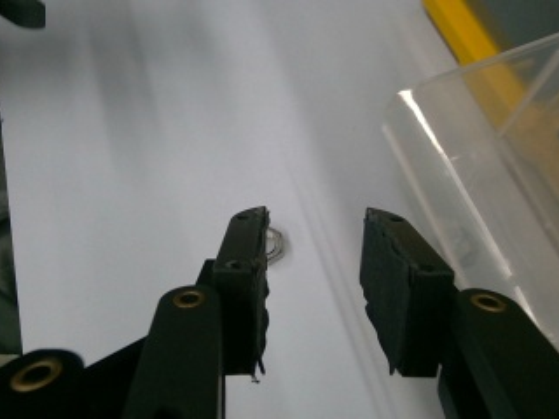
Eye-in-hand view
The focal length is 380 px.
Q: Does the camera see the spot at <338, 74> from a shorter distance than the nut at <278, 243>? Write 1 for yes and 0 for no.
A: 0
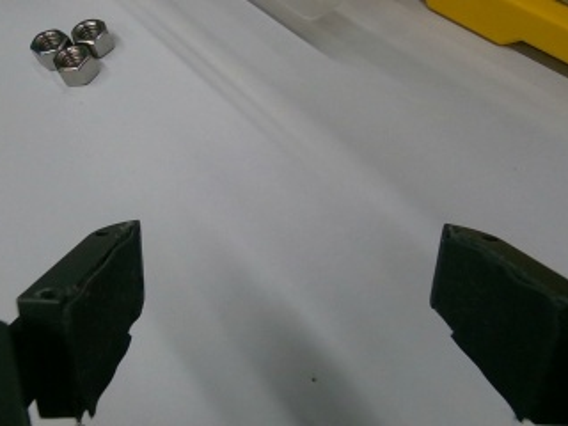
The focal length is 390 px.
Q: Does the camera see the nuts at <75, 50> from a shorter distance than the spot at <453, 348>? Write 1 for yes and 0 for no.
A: 0
